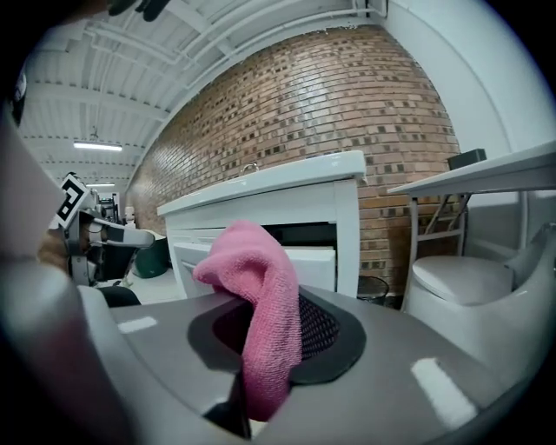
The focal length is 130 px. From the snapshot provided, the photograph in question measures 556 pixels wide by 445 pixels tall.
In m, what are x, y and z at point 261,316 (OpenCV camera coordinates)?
(-0.012, 0.062, 0.071)

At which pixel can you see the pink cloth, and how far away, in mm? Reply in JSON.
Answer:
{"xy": [261, 288], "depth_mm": 76}

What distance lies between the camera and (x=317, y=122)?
0.697 meters

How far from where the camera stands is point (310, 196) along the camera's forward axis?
0.310 meters

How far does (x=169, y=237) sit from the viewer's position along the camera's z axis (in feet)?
2.161

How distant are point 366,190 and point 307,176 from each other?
55.8cm

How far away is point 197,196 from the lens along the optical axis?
434 mm

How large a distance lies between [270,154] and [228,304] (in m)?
0.932

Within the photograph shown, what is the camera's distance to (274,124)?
81.3 cm

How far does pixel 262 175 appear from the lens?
0.317 m

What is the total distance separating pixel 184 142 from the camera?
51.66 inches

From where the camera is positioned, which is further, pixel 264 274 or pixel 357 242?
pixel 357 242

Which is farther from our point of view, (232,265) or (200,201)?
(200,201)

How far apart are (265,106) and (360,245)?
1194mm

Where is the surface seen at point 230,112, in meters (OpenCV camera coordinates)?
(-0.457, -0.995, 0.970)

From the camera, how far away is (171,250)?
0.669 meters

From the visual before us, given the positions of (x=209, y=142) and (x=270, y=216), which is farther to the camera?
(x=209, y=142)

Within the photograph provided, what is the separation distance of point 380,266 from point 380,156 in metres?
0.635
